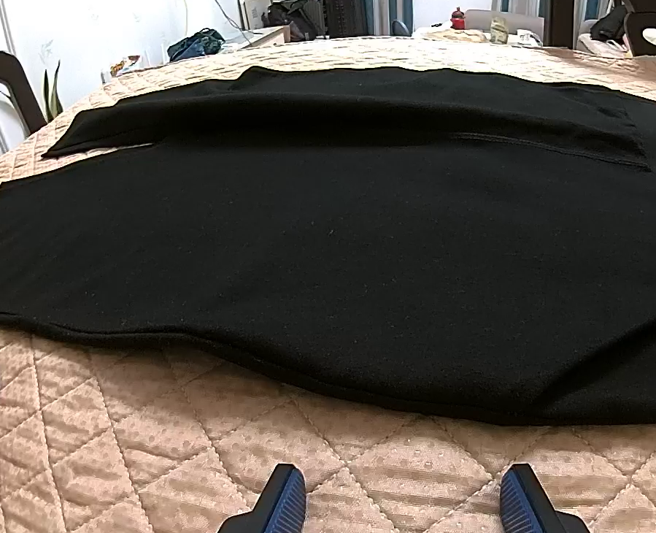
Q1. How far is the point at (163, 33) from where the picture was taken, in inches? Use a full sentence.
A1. The depth of the point at (163, 33) is 85.2 inches.

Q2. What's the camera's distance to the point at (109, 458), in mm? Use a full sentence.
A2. From the viewpoint of this photo, the point at (109, 458) is 130 millimeters away.

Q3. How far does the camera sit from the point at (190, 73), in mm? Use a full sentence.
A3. The depth of the point at (190, 73) is 559 millimeters.

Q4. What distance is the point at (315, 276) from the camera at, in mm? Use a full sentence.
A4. Relative to the camera, the point at (315, 276) sits at a depth of 171 millimeters.

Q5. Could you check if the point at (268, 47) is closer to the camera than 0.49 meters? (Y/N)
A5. N.

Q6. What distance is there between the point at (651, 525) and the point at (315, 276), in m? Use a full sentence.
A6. The point at (651, 525) and the point at (315, 276) sit about 0.143 meters from each other.

